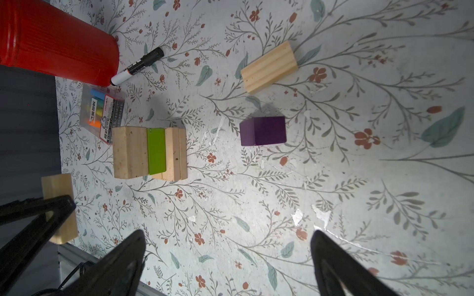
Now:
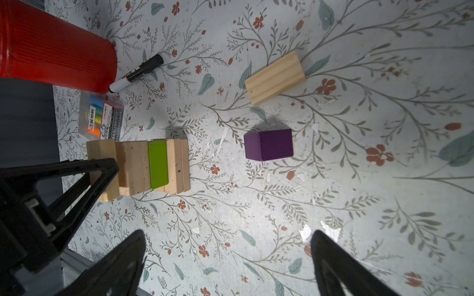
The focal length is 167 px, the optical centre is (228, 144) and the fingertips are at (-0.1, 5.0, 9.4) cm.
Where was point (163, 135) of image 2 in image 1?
[162, 125]
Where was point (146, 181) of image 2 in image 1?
[144, 166]
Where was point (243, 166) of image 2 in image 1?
[238, 154]
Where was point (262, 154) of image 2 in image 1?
[255, 138]
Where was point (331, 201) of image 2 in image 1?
[321, 185]
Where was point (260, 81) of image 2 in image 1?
[255, 70]
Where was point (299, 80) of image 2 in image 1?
[292, 68]
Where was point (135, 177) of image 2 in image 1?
[134, 161]
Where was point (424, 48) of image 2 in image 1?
[407, 37]
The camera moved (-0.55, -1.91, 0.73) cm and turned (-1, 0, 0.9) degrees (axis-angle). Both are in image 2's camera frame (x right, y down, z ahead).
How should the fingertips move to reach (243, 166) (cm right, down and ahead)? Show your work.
Match in image 1: (238, 154)
Lens distortion: small
With the camera's turn undone = (238, 154) rotated by (1, 0, -0.9) degrees = (238, 151)
Shift in y = 151 - 166 = -15 px
Pixels from centre = 151 - 144 = 7 px
Depth = (focal length * move down - pixels from centre * move ahead) / shift = (167 * (-1.91) - 7 * 0.73) / (-15) = (-318.97 - 5.11) / (-15) = -324.08 / (-15) = 21.6 cm
Right of the camera ~ 1.9 cm
Down from the camera ~ 2.7 cm
Offset = (right, down, depth) - fingertips = (1.9, 2.7, 21.6) - (-0.1, 5.0, 9.4) = (2.0, -2.3, 12.2) cm
Would closing now pinch that exact spot? no
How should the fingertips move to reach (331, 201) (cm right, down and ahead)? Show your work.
Match in image 1: (321, 185)
Lens distortion: small
With the camera's turn undone = (321, 185) rotated by (1, 0, -0.9) degrees = (321, 180)
Shift in y = 180 - 201 = -21 px
Pixels from centre = 180 - 144 = 36 px
Depth = (focal length * move down - pixels from centre * move ahead) / shift = (167 * (-1.91) - 36 * 0.73) / (-21) = (-318.97 - 26.28) / (-21) = -345.25 / (-21) = 16.4 cm
Right of the camera ~ 10.2 cm
Down from the camera ~ 5.3 cm
Offset = (right, down, depth) - fingertips = (10.2, 5.3, 16.4) - (-0.1, 5.0, 9.4) = (10.3, 0.3, 7.0) cm
Would closing now pinch that exact spot? no
